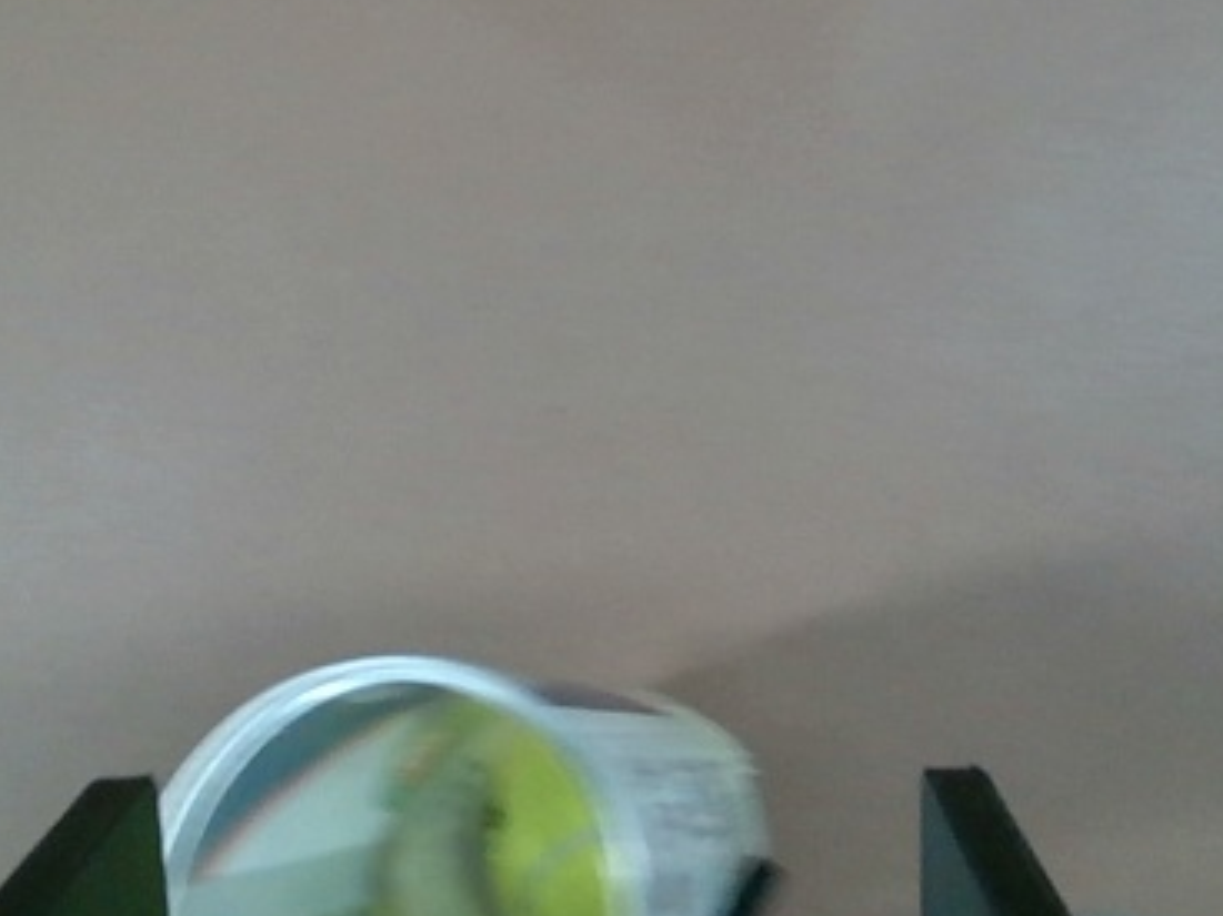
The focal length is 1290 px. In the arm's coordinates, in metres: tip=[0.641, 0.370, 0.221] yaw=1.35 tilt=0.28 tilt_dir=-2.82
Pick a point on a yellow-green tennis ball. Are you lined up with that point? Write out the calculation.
Yellow-green tennis ball: at (521, 871)
Spot straight below the gripper: (591, 736)
Error right in the picture ≈ -0.026 m
Error up in the picture ≈ -0.042 m
Picture right, in the arm's axes = (cos(yaw), sin(yaw)) = (cos(1.35), sin(1.35)) = (0.219, 0.976)
Picture up, in the arm's axes = (-sin(yaw), cos(yaw)) = (-0.976, 0.219)
Move = error right × picture right + error up × picture up = -0.026 × (0.219, 0.976) + (-0.042) × (-0.976, 0.219) = (0.035, -0.035) m
New position = tip + move = (0.641, 0.370) + (0.035, -0.035) = (0.676, 0.335) m
Distance to move = √(0.035² + (-0.035)²) = 0.049 m
Lined up (within 0.02 m)? 0.049 ≥ 0.02, so no
